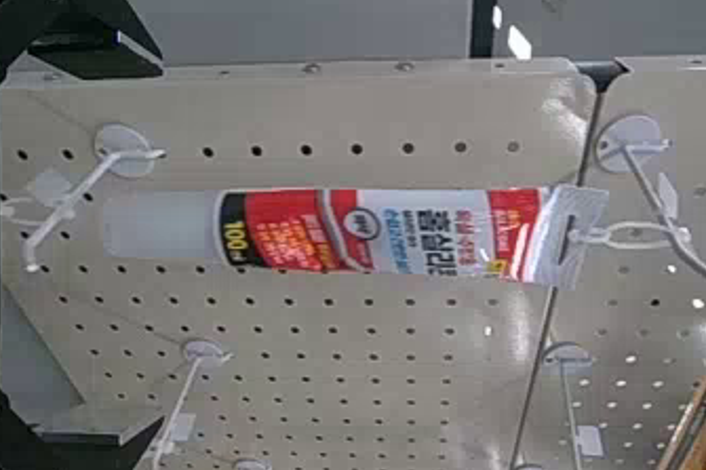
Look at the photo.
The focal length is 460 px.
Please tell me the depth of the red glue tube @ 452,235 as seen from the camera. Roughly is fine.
I'd say 18 centimetres.
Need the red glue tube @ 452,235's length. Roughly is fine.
19 centimetres.
